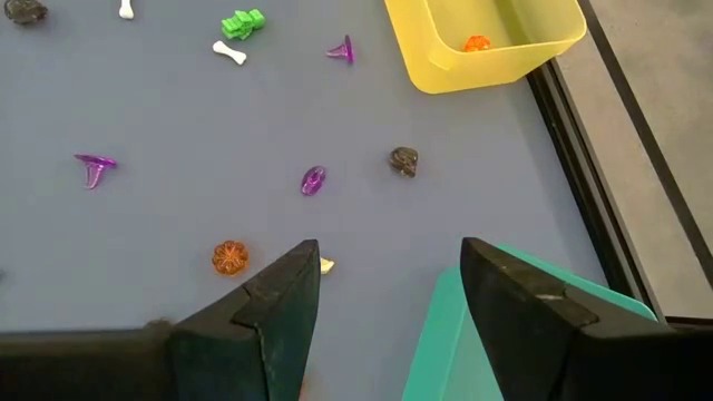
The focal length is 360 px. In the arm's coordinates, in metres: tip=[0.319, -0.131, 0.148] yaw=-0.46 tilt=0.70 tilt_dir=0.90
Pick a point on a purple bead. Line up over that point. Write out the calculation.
Purple bead: at (315, 174)
Spot straight below the gripper: (330, 293)
Offset right in the picture ≈ -0.014 m
Offset up in the picture ≈ 0.085 m
Picture right, in the arm's axes = (cos(yaw), sin(yaw)) = (cos(-0.46), sin(-0.46)) = (0.896, -0.444)
Picture up, in the arm's axes = (-sin(yaw), cos(yaw)) = (0.444, 0.896)
Move = offset right × picture right + offset up × picture up = -0.014 × (0.896, -0.444) + 0.085 × (0.444, 0.896) = (0.025, 0.082) m
Goal = tip + move = (0.319, -0.131) + (0.025, 0.082) = (0.344, -0.049) m
Distance to move = √(0.025² + 0.082²) = 0.086 m
Lined up to begin with (within 0.02 m)? 0.086 ≥ 0.02, so no
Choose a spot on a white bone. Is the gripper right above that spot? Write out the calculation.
White bone: at (221, 49)
Spot straight below the gripper: (330, 293)
Offset right in the picture ≈ -0.091 m
Offset up in the picture ≈ 0.180 m
Picture right, in the arm's axes = (cos(yaw), sin(yaw)) = (cos(-0.46), sin(-0.46)) = (0.896, -0.444)
Picture up, in the arm's axes = (-sin(yaw), cos(yaw)) = (0.444, 0.896)
Move = offset right × picture right + offset up × picture up = -0.091 × (0.896, -0.444) + 0.180 × (0.444, 0.896) = (-0.002, 0.202) m
Goal = tip + move = (0.319, -0.131) + (-0.002, 0.202) = (0.317, 0.071) m
Distance to move = √((-0.002)² + 0.202²) = 0.202 m
Lined up (within 0.02 m)? 0.202 ≥ 0.02, so no
